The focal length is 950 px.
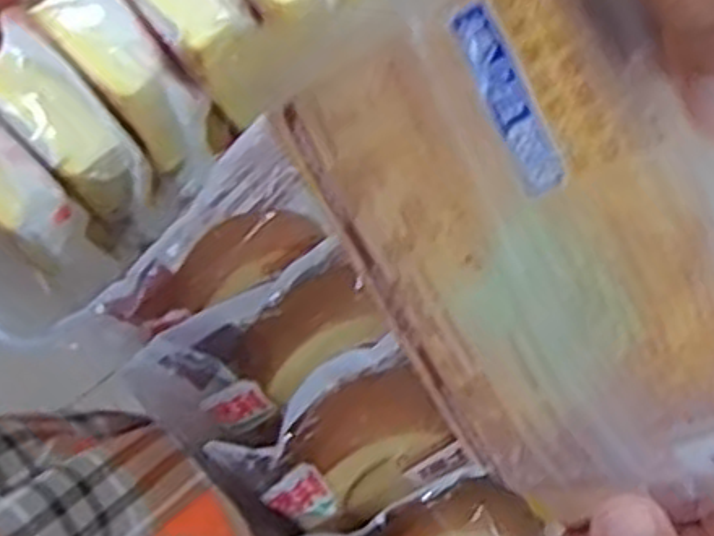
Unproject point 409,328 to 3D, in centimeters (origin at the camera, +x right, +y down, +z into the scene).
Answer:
(1.5, 1.6, 25.8)

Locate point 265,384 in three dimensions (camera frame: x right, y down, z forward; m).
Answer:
(-0.033, 0.045, 0.384)

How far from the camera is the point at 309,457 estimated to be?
0.366 meters

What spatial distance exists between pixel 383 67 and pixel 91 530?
0.144 m

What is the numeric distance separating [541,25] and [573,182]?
0.114 ft

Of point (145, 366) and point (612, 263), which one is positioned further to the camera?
point (145, 366)

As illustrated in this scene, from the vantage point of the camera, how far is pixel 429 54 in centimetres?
21.8

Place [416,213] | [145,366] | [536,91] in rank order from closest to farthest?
[536,91] → [416,213] → [145,366]

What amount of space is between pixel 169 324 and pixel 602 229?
215mm

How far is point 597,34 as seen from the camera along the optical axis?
197 millimetres

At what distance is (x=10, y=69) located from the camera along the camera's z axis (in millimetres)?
440

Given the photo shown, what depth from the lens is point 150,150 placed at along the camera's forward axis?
0.464m

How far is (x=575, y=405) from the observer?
226 millimetres

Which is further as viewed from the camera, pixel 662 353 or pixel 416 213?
pixel 416 213

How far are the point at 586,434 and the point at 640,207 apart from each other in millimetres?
61

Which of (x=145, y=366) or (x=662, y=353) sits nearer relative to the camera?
(x=662, y=353)

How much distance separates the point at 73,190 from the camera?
45.1 cm

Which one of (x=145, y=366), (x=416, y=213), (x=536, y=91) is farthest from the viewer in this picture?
(x=145, y=366)

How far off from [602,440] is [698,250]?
57 millimetres

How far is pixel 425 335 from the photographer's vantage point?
0.830 feet

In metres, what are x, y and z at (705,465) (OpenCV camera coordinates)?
(0.083, 0.048, 0.217)

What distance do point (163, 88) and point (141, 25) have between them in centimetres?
2.8

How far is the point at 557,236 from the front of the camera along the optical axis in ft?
0.699
